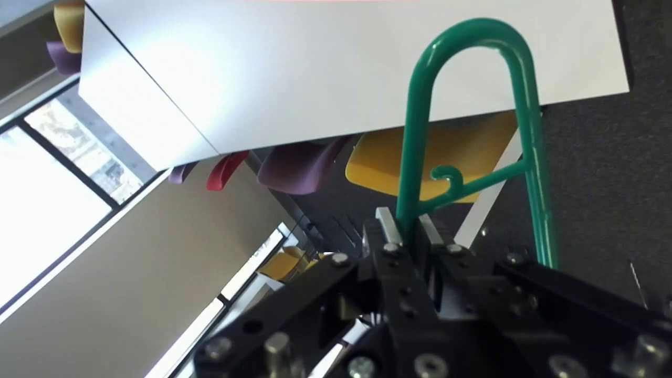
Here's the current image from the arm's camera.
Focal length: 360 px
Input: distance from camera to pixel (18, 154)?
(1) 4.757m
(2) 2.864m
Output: (2) 2.864m
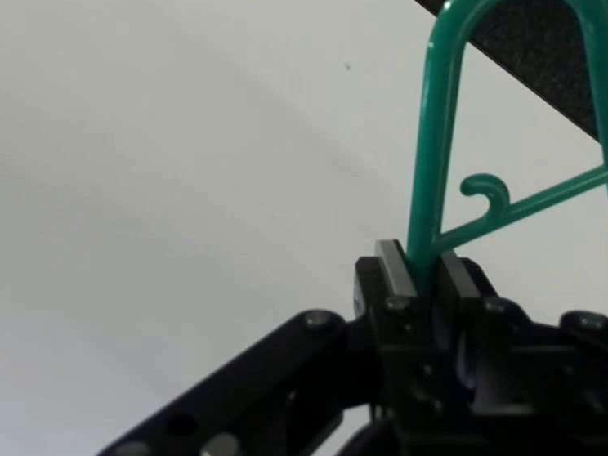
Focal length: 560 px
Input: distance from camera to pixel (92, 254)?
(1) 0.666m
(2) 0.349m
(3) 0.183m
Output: (2) 0.349m
